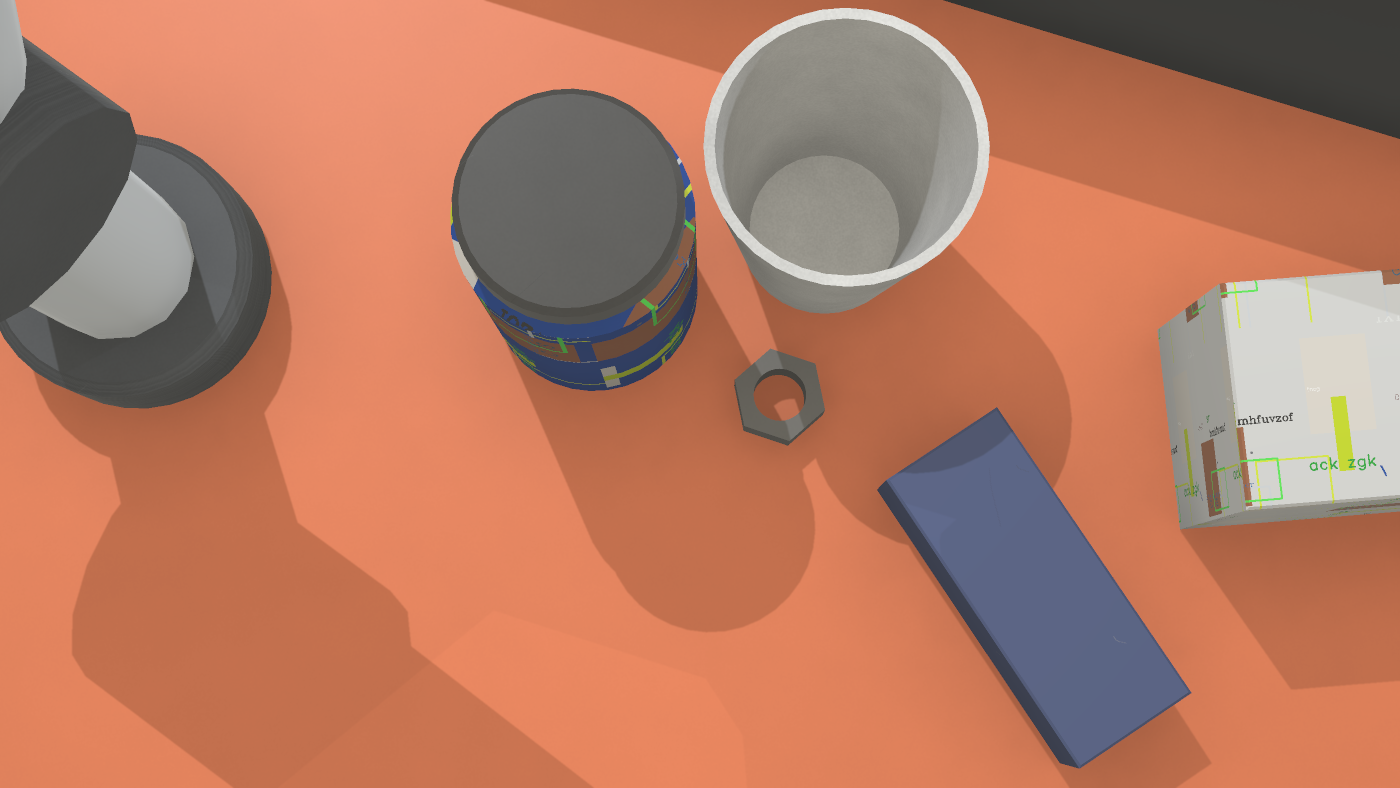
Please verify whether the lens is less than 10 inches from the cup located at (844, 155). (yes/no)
no
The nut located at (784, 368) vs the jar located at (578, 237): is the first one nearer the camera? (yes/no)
no
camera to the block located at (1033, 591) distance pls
roughly 23.3 inches
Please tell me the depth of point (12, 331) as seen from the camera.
roughly 23.8 inches
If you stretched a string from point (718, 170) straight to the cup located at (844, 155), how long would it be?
roughly 4.2 inches
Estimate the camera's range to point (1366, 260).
roughly 25.2 inches
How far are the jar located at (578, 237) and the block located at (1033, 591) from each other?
roughly 7.2 inches
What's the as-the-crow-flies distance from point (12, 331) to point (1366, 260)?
roughly 16.7 inches
